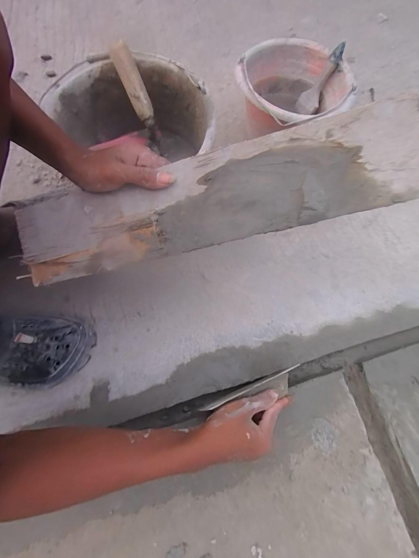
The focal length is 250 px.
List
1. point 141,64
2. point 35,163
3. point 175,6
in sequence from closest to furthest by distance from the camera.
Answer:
point 141,64 → point 35,163 → point 175,6

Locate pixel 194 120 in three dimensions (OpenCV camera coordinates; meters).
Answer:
(-0.028, -0.305, 0.452)

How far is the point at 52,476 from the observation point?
1.055ft

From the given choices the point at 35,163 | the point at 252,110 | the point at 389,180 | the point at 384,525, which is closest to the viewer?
the point at 389,180

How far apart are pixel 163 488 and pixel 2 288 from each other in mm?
422

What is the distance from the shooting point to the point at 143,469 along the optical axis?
331 millimetres

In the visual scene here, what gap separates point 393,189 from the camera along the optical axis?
264mm

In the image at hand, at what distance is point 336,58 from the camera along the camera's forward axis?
467 millimetres

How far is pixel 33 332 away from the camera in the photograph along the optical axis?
442mm

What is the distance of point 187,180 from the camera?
293 millimetres

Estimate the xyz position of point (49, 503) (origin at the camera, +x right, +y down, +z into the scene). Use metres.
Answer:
(-0.169, 0.237, 0.319)

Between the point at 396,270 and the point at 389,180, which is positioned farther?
the point at 396,270

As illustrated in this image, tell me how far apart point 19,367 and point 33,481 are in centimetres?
18.2

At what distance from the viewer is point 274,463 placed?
42.0 centimetres

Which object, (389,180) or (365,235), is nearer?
(389,180)

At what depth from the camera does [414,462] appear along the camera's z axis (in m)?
0.407

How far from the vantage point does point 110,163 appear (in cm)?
27.7

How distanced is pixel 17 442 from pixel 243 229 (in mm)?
378

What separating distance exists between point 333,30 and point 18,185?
109.9cm

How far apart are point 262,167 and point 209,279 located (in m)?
0.275

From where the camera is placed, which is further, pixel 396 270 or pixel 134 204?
pixel 396 270

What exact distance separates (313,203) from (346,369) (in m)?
0.367

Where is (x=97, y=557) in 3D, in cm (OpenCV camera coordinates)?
(-14.4, 36.0, 39.4)
